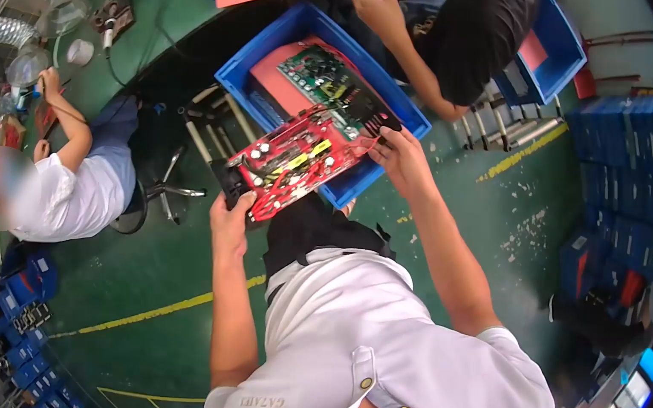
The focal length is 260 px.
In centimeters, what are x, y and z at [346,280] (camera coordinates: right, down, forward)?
(3.4, 12.2, 40.5)

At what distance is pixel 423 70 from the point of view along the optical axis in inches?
16.91

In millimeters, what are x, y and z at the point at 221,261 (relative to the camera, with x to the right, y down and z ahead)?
(-163, 91, 382)

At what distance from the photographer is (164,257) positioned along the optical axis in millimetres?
1513

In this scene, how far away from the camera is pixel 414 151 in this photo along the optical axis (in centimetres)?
37.8

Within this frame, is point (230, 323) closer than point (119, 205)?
Yes

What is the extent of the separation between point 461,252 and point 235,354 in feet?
1.304

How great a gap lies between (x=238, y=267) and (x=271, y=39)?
2.217 ft

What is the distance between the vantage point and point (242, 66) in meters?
0.690

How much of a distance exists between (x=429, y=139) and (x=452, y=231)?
3.643 ft

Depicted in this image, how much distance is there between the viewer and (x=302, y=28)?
28.82 inches

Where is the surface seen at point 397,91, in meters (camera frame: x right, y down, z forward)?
(0.208, -0.314, 0.673)

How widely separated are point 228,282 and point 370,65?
0.655 metres

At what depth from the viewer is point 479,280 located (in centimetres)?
36.4

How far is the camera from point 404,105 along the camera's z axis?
0.698 meters

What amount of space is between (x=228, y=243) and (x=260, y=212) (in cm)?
7.5

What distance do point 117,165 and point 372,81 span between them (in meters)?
0.953

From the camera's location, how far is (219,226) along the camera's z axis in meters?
0.387

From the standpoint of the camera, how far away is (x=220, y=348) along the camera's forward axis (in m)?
0.359
